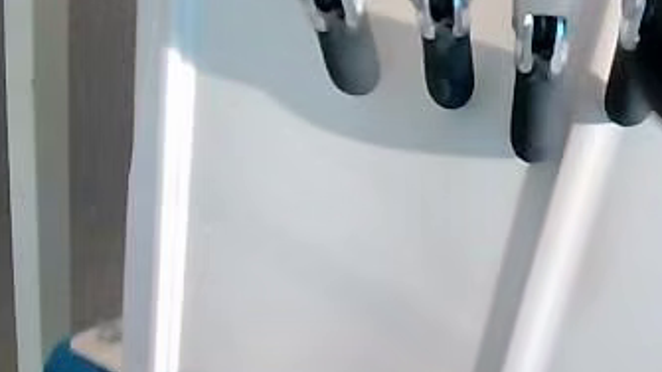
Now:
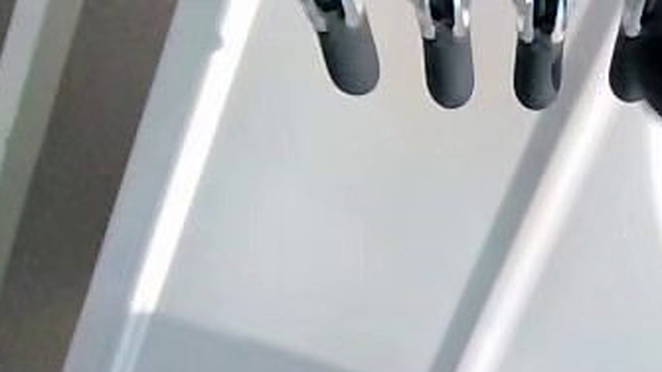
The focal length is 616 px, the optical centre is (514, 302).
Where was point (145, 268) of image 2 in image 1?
[164, 169]
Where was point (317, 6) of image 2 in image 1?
on the gripper
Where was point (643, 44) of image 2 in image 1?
on the gripper
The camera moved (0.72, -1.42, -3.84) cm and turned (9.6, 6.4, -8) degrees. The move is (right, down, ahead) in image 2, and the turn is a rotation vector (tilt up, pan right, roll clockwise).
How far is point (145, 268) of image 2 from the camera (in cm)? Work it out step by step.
Same point in image 1: (164, 169)
Lens distortion: small
With the camera's turn undone = (164, 169) rotated by (-9.6, -6.4, 8) degrees = (95, 215)
Shift in y = 215 − 268 = -53 px
Pixels from centre = 215 − 302 = -87 px
Depth = (focal length × move down − pixels from centre × move ahead) / shift = (616 × (-1.42) − (-87) × (-3.84)) / (-53) = (-874.72 − 334.08) / (-53) = -1208.8 / (-53) = 22.8 cm
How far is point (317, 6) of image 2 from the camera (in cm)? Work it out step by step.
Same point in image 1: it moves with the camera, so can't triangulate
Estimated depth ≈ 14.6 cm
